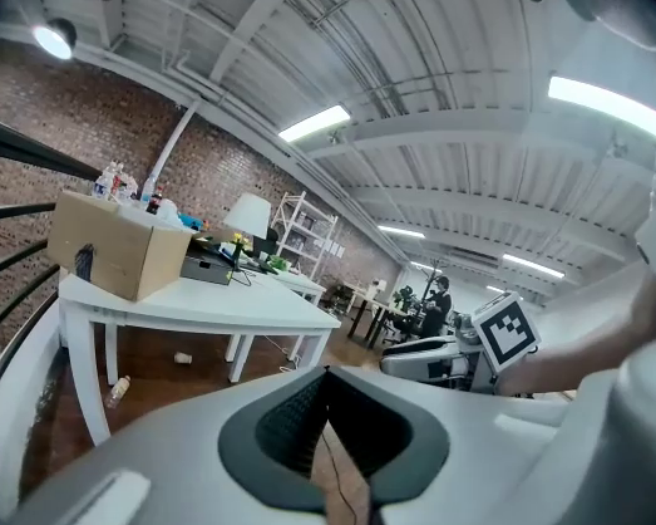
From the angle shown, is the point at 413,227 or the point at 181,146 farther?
the point at 413,227

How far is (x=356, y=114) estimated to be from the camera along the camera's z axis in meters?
2.219

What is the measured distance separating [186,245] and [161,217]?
0.714 m

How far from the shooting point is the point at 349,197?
4070mm

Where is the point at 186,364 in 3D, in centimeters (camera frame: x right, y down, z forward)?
(-92.3, 65.4, 95.0)

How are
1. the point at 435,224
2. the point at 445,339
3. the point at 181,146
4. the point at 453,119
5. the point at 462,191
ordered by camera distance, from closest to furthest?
the point at 445,339 < the point at 453,119 < the point at 181,146 < the point at 462,191 < the point at 435,224

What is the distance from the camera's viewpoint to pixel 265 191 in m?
3.289

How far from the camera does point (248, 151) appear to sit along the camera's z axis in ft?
9.435

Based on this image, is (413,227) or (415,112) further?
(413,227)

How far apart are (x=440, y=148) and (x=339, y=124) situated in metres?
1.466

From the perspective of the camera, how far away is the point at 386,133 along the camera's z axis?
1978 mm

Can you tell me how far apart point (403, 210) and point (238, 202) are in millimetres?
4308

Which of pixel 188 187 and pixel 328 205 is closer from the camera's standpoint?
pixel 188 187

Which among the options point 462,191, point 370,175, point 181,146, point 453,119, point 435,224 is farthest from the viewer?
point 435,224

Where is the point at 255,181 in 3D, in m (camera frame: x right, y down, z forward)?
(-1.266, -1.443, 3.107)

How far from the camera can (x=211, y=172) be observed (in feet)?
8.442

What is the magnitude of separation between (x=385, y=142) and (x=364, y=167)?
1318mm

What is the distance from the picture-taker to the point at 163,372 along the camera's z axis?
0.789 meters

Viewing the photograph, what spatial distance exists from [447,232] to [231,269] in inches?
195.65

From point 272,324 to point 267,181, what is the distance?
335.6 centimetres

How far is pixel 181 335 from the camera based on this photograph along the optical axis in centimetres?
118.6

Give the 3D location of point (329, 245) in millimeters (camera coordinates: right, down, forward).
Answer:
(31, -422, 4685)

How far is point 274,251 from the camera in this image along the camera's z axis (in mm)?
2900
